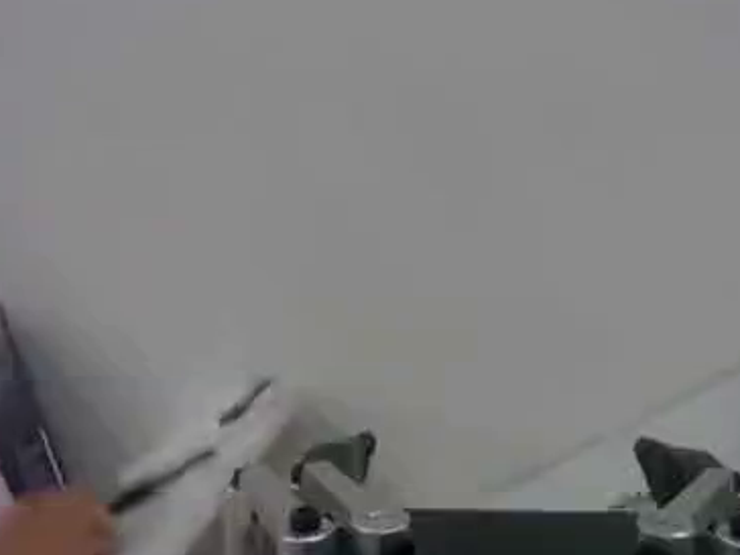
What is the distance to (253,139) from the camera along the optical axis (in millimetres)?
718

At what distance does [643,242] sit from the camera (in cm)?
63.9

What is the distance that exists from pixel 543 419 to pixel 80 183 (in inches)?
22.02

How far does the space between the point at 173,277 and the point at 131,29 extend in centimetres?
25.8

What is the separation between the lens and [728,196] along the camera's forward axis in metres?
0.610

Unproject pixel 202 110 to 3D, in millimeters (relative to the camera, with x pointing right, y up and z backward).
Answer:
(-168, 172, -725)

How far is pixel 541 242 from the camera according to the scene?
26.17 inches

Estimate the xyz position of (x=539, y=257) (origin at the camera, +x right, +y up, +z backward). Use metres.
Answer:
(0.174, 0.021, -0.668)

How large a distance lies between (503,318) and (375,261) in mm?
147

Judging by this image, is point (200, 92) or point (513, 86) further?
point (200, 92)

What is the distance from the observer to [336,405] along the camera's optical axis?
75.6 centimetres

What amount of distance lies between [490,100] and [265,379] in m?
0.386

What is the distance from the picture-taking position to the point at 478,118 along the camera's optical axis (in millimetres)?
656

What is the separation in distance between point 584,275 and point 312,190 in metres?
0.295

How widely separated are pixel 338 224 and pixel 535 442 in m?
0.315

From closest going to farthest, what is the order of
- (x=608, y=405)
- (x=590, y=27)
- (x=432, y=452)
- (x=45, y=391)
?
(x=590, y=27), (x=608, y=405), (x=432, y=452), (x=45, y=391)

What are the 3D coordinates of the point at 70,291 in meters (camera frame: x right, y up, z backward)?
(-0.328, -0.016, -0.803)

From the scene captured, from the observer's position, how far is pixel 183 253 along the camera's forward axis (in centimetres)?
76.2

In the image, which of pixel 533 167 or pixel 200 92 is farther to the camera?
pixel 200 92

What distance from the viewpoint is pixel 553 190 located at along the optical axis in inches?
25.66

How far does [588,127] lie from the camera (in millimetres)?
631

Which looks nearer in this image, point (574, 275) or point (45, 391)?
point (574, 275)

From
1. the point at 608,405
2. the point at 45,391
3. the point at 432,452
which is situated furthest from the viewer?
the point at 45,391
